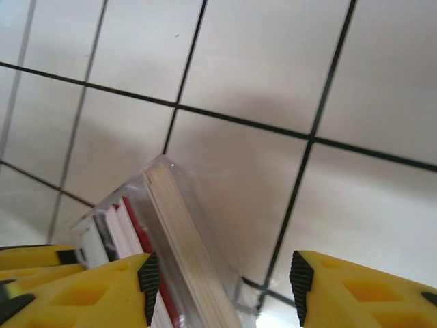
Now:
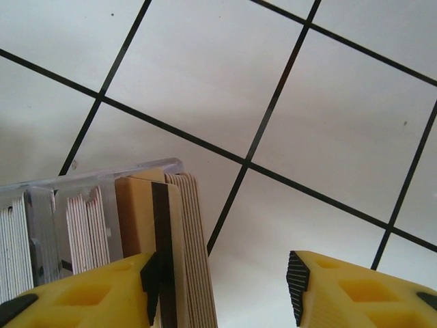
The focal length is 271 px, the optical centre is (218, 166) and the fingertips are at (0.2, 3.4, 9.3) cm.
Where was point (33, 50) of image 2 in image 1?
[120, 80]
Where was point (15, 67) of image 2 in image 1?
[110, 96]
